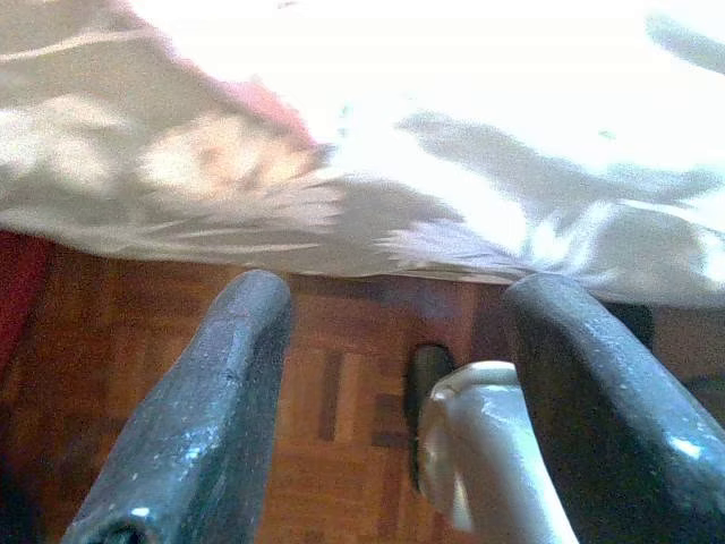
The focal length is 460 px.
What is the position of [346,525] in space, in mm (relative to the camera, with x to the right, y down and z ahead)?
(-25, 372, 659)

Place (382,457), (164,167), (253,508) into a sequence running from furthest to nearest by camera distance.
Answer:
(382,457), (164,167), (253,508)

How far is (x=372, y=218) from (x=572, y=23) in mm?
136

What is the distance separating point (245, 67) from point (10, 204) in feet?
0.668

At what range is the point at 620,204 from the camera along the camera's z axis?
9.38 inches

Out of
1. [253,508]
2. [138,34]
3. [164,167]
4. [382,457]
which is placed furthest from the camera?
[382,457]

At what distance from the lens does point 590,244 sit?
256 millimetres

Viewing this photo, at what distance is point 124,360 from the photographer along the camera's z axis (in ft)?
2.172

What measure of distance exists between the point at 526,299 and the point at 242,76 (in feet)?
0.551

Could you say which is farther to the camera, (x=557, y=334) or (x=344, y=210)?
(x=344, y=210)

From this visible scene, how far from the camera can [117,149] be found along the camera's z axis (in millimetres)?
243

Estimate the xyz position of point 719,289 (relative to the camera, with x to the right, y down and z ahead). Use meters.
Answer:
(0.204, 0.012, 0.258)

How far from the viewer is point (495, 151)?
22.6cm

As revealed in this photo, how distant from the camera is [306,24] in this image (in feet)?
0.661

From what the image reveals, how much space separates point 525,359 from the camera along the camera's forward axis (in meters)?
0.093

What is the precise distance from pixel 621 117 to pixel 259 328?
21.7 centimetres

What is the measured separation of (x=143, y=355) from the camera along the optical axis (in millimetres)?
660

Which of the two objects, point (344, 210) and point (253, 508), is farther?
point (344, 210)

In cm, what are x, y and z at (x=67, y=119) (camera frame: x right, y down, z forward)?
(-15.3, -7.8, 23.6)

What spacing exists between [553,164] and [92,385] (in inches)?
27.40

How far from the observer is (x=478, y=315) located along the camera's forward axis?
0.642m

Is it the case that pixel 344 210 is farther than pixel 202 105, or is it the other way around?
pixel 344 210

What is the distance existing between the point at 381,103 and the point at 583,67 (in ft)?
0.318
